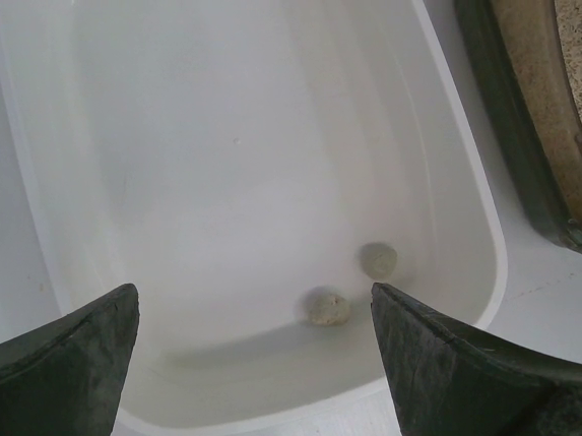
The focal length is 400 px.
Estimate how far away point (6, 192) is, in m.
0.372
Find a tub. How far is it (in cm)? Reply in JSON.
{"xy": [217, 151], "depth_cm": 38.2}
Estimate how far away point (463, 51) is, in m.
0.405
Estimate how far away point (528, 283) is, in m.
0.380
